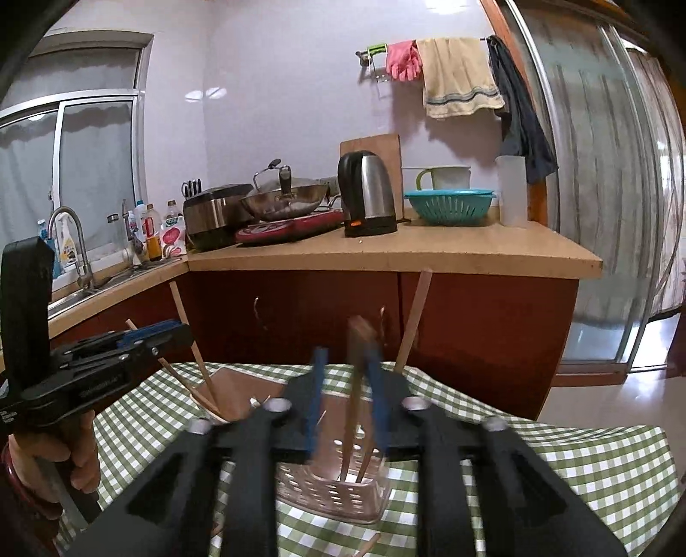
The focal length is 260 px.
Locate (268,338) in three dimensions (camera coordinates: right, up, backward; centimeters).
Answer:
(-22.3, -14.4, -73.9)

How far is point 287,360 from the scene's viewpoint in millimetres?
737

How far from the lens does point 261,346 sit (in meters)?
0.77

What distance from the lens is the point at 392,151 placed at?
0.90 m

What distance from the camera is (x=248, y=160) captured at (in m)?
1.21

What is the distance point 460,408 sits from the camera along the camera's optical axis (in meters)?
0.39

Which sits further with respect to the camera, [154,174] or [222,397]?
[154,174]

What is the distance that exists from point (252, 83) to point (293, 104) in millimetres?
358

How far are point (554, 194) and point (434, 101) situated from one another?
0.60 m

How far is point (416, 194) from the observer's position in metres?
0.70

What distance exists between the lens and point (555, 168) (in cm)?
62.6

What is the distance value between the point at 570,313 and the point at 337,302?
50.7cm

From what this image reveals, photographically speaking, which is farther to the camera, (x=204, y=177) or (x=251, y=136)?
(x=204, y=177)

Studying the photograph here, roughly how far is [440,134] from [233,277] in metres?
0.89

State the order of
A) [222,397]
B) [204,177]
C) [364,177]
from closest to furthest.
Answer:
[222,397] → [364,177] → [204,177]

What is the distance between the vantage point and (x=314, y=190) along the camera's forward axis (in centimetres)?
81.0

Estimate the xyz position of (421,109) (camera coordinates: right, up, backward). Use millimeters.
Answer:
(294, 692, -813)
